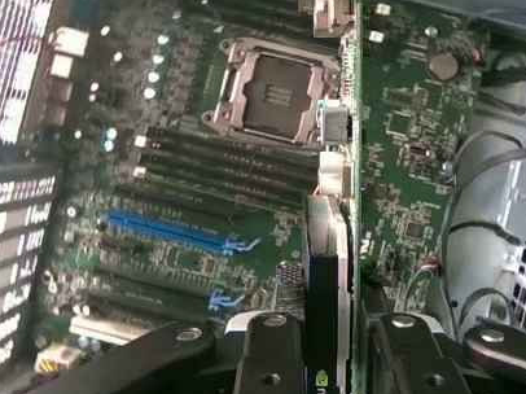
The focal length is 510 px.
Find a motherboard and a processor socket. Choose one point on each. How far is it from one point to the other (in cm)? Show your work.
Motherboard: pixel (187, 132), depth ≈ 37.9 cm
Processor socket: pixel (274, 87), depth ≈ 37.8 cm
Offset across the image ≈ 7.3 cm
Depth offset = 37.9 - 37.8 = 0.1 cm
Total distance = √(offset across the image² + depth offset²) = √(7.3² + 0.1²) = 7.3 cm
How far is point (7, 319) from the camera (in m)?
0.351
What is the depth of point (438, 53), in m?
0.376
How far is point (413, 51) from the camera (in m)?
0.379
